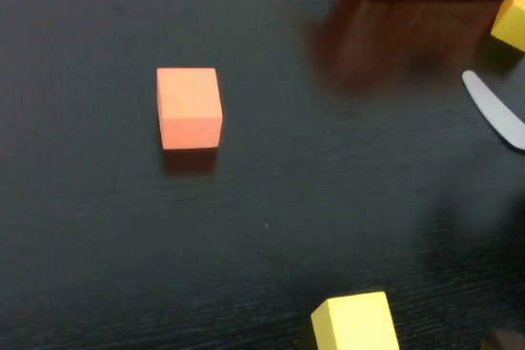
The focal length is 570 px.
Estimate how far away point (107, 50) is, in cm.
40.6
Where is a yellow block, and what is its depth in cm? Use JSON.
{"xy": [354, 332], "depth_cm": 31.5}
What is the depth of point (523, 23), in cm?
46.8
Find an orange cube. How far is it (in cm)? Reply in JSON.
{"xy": [189, 106], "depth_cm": 35.4}
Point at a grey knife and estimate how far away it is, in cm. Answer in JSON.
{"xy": [511, 128], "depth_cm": 45.0}
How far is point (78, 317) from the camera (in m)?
0.33
